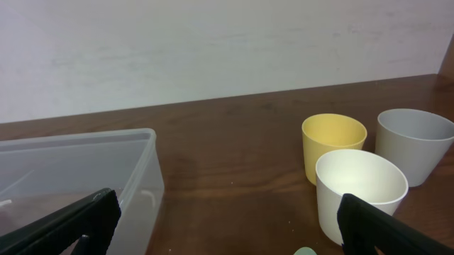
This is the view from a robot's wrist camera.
1. Cropping in from just one edge, from which edge, top or bottom, would the yellow cup at x=333, y=131 survive longer than the white cup at x=355, y=173?
bottom
2. In a mirror-image copy of this photo, is the grey cup at x=415, y=132 to the right or left of the yellow cup at x=333, y=131?
left
3. Passing an item from the spot of the grey cup at x=415, y=132 to the spot of the yellow cup at x=333, y=131, which image direction does it move: right or left?
left
4. Which way should the gripper drift, left or right, to steer clear of the white cup at x=355, y=173?
left
5. Suppose the picture is drawn on a screen starting at its top row. Which shows up first, the grey cup at x=415, y=132 or the white cup at x=355, y=173?
the grey cup
6. Within the frame, could more equal-width items be lined up side by side to the right of the white cup at x=355, y=173 than to its left?
no
